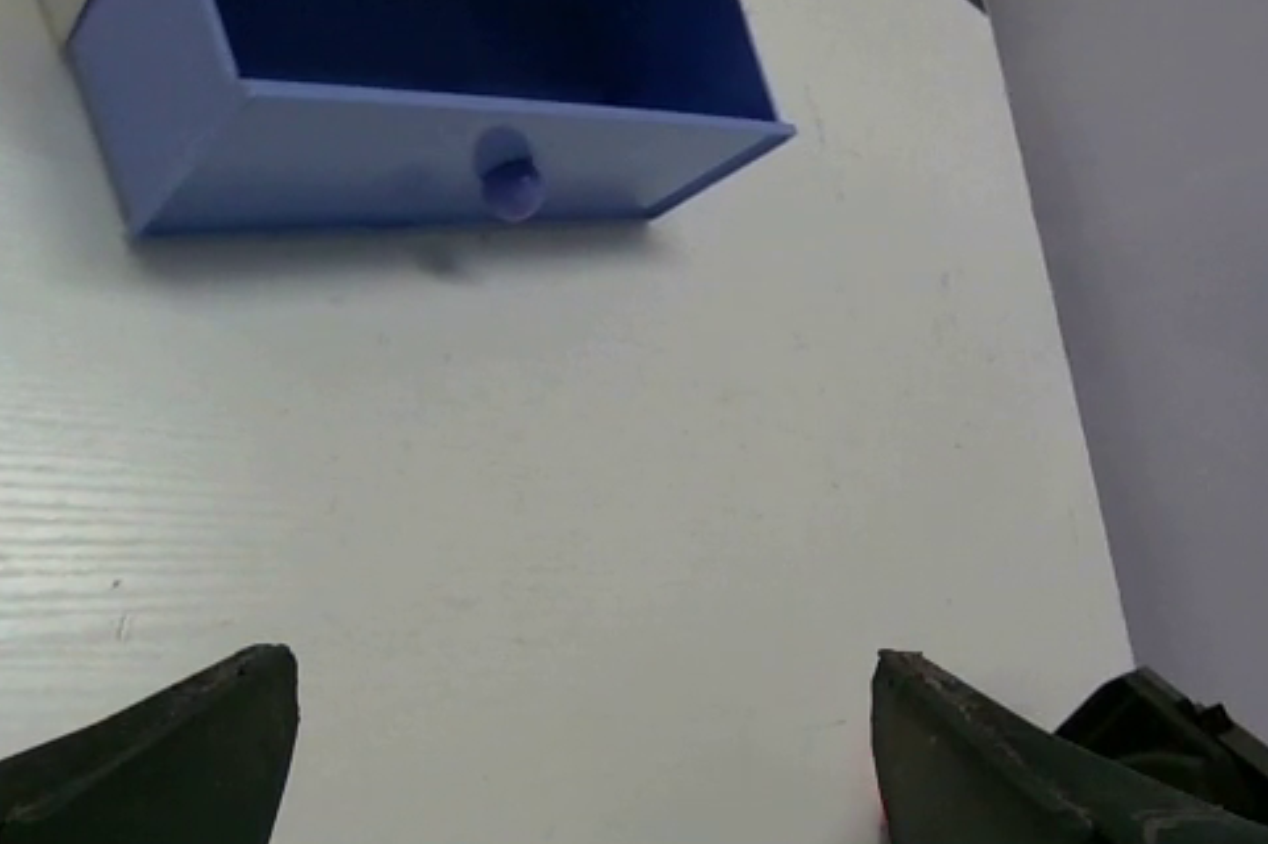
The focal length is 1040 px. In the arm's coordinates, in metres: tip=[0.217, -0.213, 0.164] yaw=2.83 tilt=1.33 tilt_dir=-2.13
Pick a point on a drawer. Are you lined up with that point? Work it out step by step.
Drawer: pixel (433, 46)
Spot straight below the gripper: (152, 772)
Error right in the picture ≈ 0.055 m
Error up in the picture ≈ 0.262 m
Picture right, in the arm's axes = (cos(yaw), sin(yaw)) = (cos(2.83), sin(2.83)) = (-0.952, 0.307)
Picture up, in the arm's axes = (-sin(yaw), cos(yaw)) = (-0.307, -0.952)
Move = error right × picture right + error up × picture up = 0.055 × (-0.952, 0.307) + 0.262 × (-0.307, -0.952) = (-0.133, -0.233) m
Target = tip + move = (0.217, -0.213) + (-0.133, -0.233) = (0.084, -0.446) m
Length of the move = √((-0.133)² + (-0.233)²) = 0.268 m
Lined up (within 0.02 m)? 0.268 ≥ 0.02, so no
